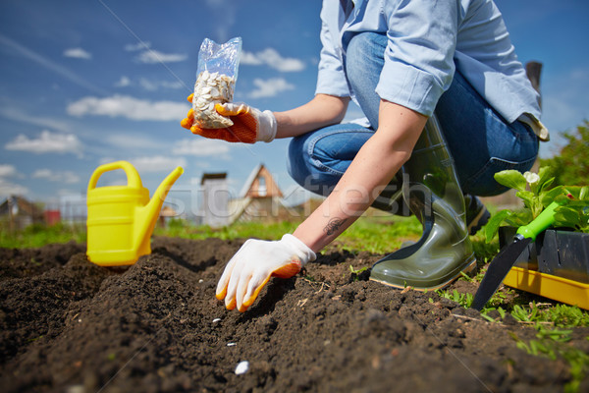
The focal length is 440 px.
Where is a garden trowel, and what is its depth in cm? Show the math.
Position in the image: (511, 255)
Edges: (470, 307), (555, 202)
Span in the image = √((555 − 470)² + (307 − 202)²) = 135 px
Physical span ≈ 23.3 cm
Depth = focal length × physical span ÷ span in the image = 440 × 23.3 ÷ 135 = 75.9 cm
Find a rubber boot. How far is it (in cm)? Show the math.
Position in the image: (435, 221)
Edges: (423, 288), (435, 117)
Span in the image = √((435 − 423)² + (288 − 117)²) = 171 px
Physical span ≈ 36.1 cm
Depth = focal length × physical span ÷ span in the image = 440 × 36.1 ÷ 171 = 92.9 cm
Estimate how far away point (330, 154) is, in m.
1.097
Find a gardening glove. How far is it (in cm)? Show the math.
Position in the image: (260, 268)
Edges: (216, 296), (303, 243)
Span in the image = √((303 − 216)² + (296 − 243)²) = 102 px
Physical span ≈ 17.9 cm
Depth = focal length × physical span ÷ span in the image = 440 × 17.9 ÷ 102 = 77.2 cm
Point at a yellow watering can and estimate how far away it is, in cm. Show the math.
Position in the image: (123, 216)
Edges: (102, 265), (138, 175)
Span in the image = √((138 − 102)² + (265 − 175)²) = 97 px
Physical span ≈ 26.0 cm
Depth = focal length × physical span ÷ span in the image = 440 × 26.0 ÷ 97 = 117.9 cm
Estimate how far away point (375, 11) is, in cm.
94.6
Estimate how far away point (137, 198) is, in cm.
120.2
